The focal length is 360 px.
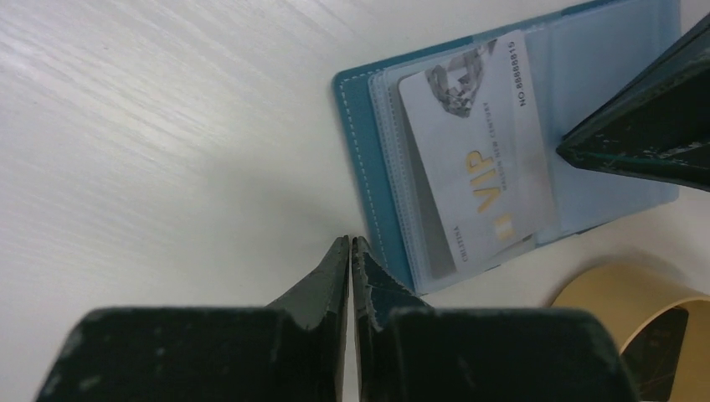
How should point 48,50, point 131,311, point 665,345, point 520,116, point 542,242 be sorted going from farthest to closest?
point 665,345 → point 542,242 → point 520,116 → point 48,50 → point 131,311

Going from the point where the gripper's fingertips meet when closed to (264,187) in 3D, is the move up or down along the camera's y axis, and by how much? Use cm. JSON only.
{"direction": "up", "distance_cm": 2.3}

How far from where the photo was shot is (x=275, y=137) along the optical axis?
13.4 centimetres

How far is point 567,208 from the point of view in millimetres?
170

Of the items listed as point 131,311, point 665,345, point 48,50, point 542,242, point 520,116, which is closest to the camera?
point 131,311

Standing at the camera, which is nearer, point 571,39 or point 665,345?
point 571,39

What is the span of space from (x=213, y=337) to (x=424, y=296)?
15.0 cm

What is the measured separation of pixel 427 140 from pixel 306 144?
1.79 inches

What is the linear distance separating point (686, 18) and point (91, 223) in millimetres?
262

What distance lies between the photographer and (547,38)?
145 mm

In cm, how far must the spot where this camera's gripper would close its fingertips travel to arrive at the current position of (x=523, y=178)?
7.9

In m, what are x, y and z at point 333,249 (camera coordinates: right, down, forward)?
(-0.007, 0.016, 0.125)

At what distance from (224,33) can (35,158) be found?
0.074 m

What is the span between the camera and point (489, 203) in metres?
0.151

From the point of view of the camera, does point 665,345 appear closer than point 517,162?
No

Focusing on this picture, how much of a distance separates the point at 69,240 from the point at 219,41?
8.7cm

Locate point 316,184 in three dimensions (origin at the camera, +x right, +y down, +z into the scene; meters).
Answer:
(-0.015, -0.007, 0.143)

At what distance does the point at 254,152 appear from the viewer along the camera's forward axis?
0.133 metres

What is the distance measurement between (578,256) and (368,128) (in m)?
0.137

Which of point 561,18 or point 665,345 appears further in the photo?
point 665,345

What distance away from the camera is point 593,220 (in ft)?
0.581

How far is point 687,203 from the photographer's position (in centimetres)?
19.9

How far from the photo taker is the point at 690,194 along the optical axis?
0.198 m

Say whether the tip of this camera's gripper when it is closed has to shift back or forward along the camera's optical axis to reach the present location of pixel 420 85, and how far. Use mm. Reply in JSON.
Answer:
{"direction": "back", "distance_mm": 19}

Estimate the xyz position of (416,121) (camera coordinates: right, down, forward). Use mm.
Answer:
(23, -30, 134)

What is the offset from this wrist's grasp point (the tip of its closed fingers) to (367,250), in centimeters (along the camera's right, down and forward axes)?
(0.7, 0.0, -2.4)

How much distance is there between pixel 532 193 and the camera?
158mm
